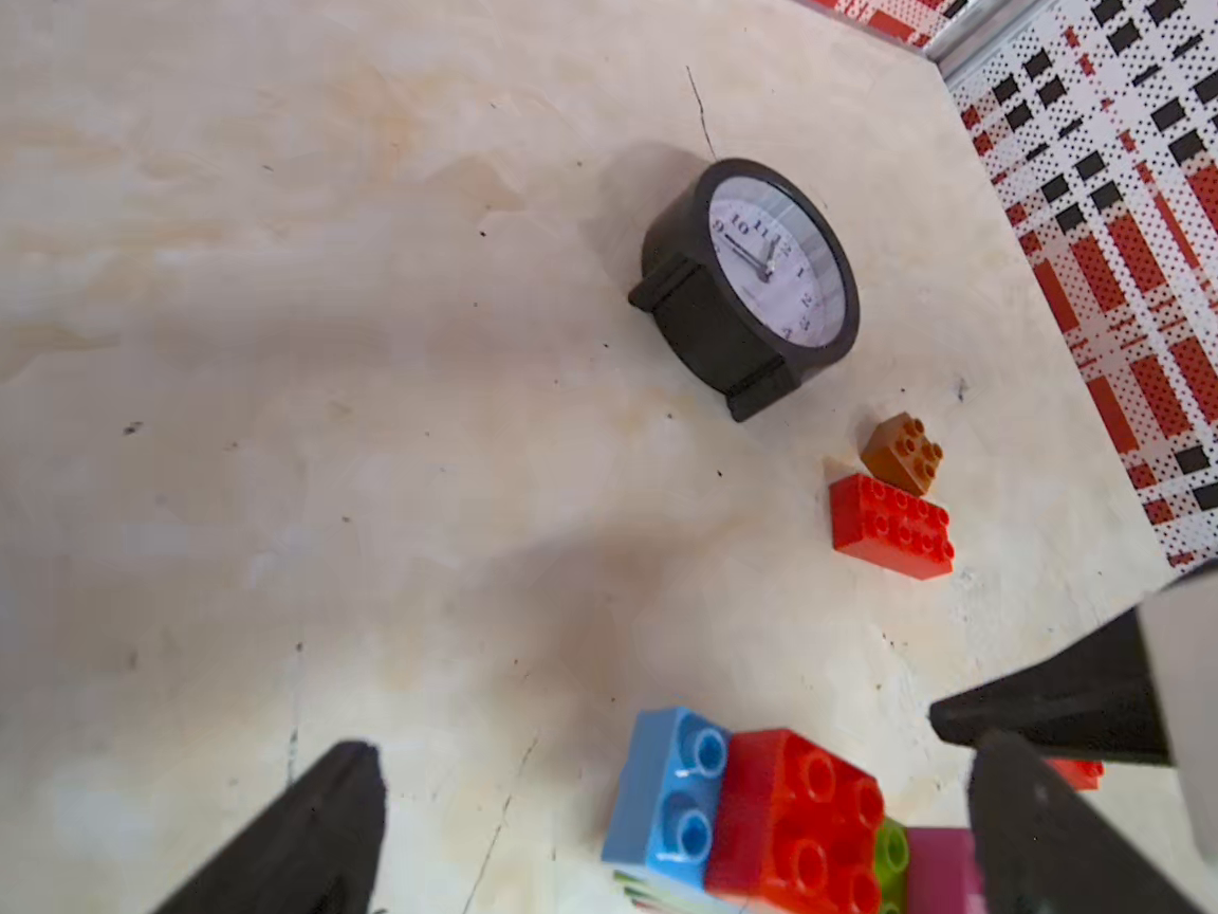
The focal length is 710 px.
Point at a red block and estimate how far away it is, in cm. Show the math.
Pixel: (799, 804)
Endpoints: (717, 818), (875, 846)
Span in pixels = √((875 − 717)² + (846 − 818)²) = 160 px
True span ≈ 3.8 cm
Distance from the camera = focal length × true span ÷ span in pixels = 710 × 3.8 ÷ 160 = 16.9 cm
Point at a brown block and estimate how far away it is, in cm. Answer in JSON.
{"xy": [898, 455], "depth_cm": 36.4}
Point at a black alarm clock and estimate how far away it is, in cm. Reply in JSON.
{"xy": [750, 292], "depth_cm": 33.1}
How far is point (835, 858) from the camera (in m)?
0.159
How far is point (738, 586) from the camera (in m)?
0.294
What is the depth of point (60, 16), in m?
0.222
